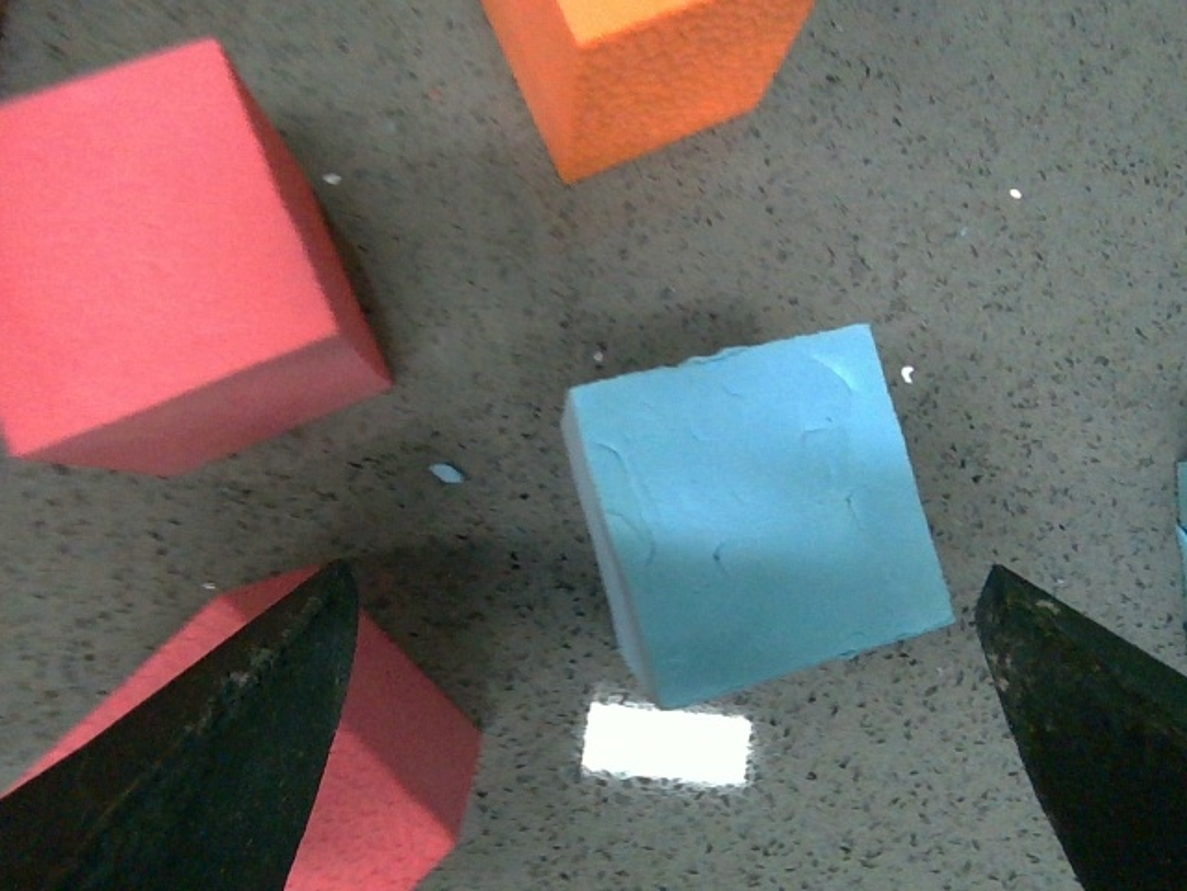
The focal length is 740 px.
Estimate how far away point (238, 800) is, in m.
0.073
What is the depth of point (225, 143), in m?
0.127
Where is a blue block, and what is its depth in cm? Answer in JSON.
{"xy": [748, 490], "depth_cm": 13.3}
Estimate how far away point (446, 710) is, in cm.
17.2
